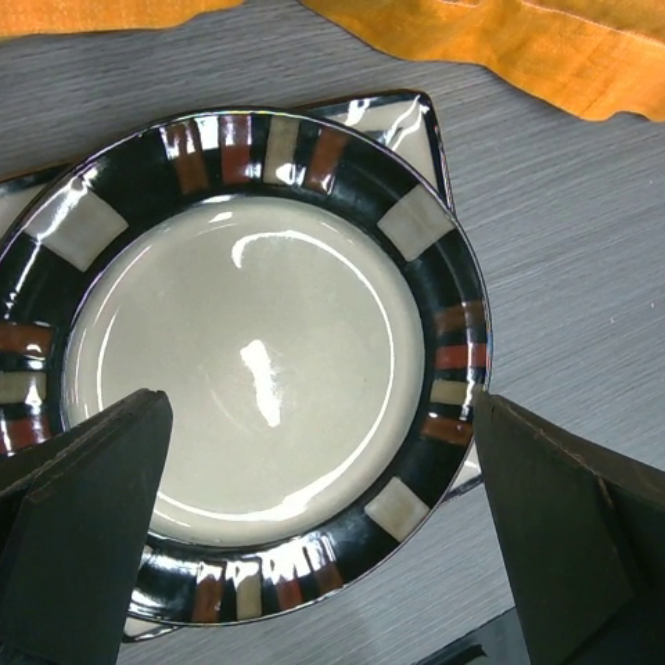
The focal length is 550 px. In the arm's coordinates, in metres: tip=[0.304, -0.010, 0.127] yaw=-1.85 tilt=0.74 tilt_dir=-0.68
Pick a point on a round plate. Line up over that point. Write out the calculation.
Round plate: pixel (234, 360)
Where the gripper would land: (247, 334)
Offset right in the image ≈ -0.006 m
Offset up in the image ≈ -0.011 m
Image right, in the arm's axes = (cos(yaw), sin(yaw)) = (cos(-1.85), sin(-1.85)) = (-0.276, -0.961)
Image up, in the arm's axes = (-sin(yaw), cos(yaw)) = (0.961, -0.276)
Move = offset right × image right + offset up × image up = -0.006 × (-0.276, -0.961) + (-0.011) × (0.961, -0.276) = (-0.009, 0.009) m
New position = tip + move = (0.304, -0.010) + (-0.009, 0.009) = (0.295, -0.001) m
Length of the move = √((-0.009)² + 0.009²) = 0.013 m
Lined up already (within 0.02 m)? 0.013 < 0.02, so yes
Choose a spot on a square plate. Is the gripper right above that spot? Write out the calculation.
Square plate: pixel (408, 118)
Where the gripper would land: (247, 334)
Offset right in the image ≈ 0.073 m
Offset up in the image ≈ 0.094 m
Image right, in the arm's axes = (cos(yaw), sin(yaw)) = (cos(-1.85), sin(-1.85)) = (-0.276, -0.961)
Image up, in the arm's axes = (-sin(yaw), cos(yaw)) = (0.961, -0.276)
Move = offset right × image right + offset up × image up = 0.073 × (-0.276, -0.961) + 0.094 × (0.961, -0.276) = (0.070, -0.096) m
New position = tip + move = (0.304, -0.010) + (0.070, -0.096) = (0.374, -0.106) m
Length of the move = √(0.070² + (-0.096)²) = 0.119 m
Lined up (within 0.02 m)? 0.119 ≥ 0.02, so no
